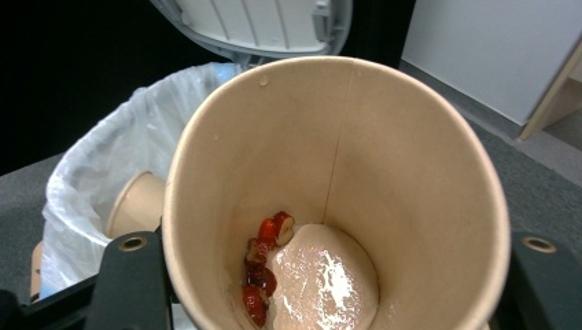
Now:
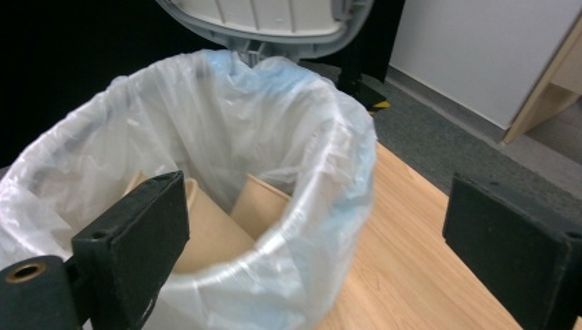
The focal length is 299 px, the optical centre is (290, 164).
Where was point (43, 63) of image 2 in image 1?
[71, 66]
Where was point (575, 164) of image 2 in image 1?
out of view
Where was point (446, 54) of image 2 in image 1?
[461, 49]
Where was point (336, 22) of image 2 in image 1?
[321, 43]
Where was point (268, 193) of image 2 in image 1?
hidden
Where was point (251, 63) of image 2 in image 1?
hidden
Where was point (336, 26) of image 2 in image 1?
[322, 46]
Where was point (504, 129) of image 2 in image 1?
[520, 125]
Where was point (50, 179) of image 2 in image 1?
[85, 176]
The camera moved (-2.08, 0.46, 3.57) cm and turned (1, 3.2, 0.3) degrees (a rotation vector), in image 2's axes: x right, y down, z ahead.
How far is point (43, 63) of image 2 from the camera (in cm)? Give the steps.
Match in image 1: (71, 66)
Lens distortion: small
Without the rotation = (71, 66) rotated by (-1, -3.2, -0.3) degrees = (45, 69)
Shift in y = 69 - 63 = 6 px, too small to triangulate
Depth ~ 98.7 cm
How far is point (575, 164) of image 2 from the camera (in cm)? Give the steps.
Match in image 1: out of view, so can't triangulate
Depth ~ 127.4 cm
